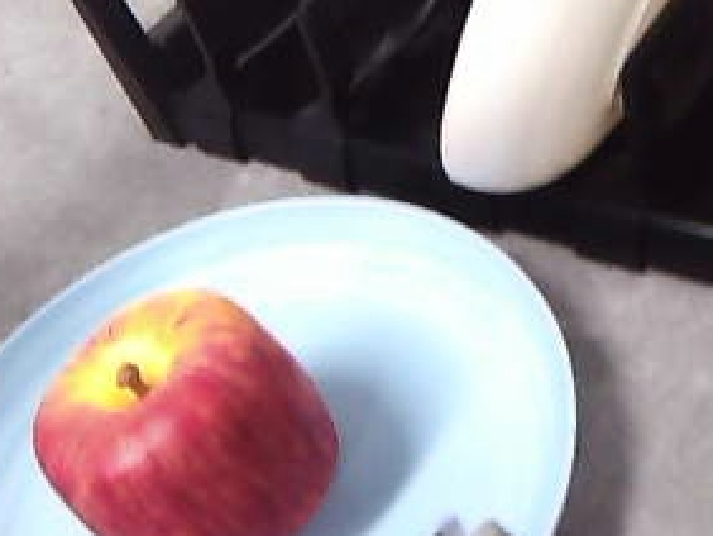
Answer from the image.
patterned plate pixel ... no patterned plate in this image
depth reading for the plate near [403, 370] ... 34.5 cm
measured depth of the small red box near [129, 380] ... no small red box in this image
